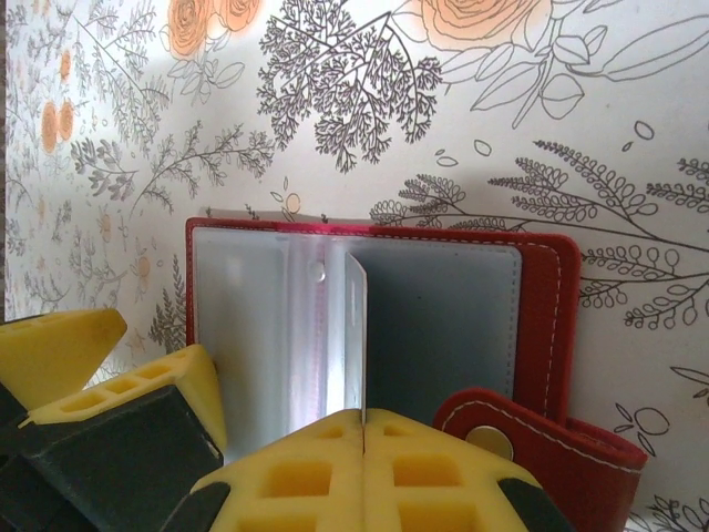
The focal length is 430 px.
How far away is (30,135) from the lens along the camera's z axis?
14.62 inches

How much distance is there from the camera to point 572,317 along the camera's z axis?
9.3 centimetres

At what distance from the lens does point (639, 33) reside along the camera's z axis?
86 millimetres

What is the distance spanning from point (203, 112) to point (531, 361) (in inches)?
6.68

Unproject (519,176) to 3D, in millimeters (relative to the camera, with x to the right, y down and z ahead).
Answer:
(39, -21, 103)

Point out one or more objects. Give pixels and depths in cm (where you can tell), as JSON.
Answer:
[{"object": "table", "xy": [620, 133], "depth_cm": 8.9}, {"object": "thin sheet", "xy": [355, 321]}, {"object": "open card holder", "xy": [548, 299], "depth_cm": 9.4}]

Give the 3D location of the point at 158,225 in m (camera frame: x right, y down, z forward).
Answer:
(-0.103, -0.021, 0.222)

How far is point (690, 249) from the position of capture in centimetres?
8.2

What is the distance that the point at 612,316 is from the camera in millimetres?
91

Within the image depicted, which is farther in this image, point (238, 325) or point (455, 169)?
point (238, 325)

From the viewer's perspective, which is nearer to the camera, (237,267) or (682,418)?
(682,418)

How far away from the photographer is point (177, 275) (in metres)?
0.211

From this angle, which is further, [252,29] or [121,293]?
[121,293]

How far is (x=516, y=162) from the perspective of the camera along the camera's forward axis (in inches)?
4.07

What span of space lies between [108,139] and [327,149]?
190mm

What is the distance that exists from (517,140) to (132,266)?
0.725ft

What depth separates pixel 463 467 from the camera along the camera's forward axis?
6.7 cm

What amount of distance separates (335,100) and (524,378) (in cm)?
10.1
